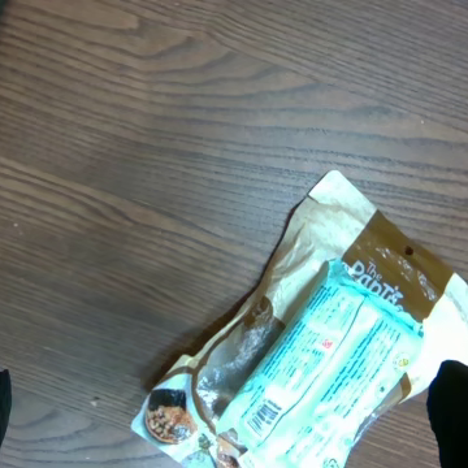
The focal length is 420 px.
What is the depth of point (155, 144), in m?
0.295
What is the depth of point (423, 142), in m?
0.298
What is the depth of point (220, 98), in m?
0.294
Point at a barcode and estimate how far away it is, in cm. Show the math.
Pixel: (264, 416)
Endpoints: (254, 431), (275, 404)
Size in pixels = sqrt((275 - 254)^2 + (431 - 404)^2) = 34 px
Real size ≈ 2.2 cm
Depth = focal length * real size / size in pixels = 420 * 2.2 / 34 = 27.2 cm
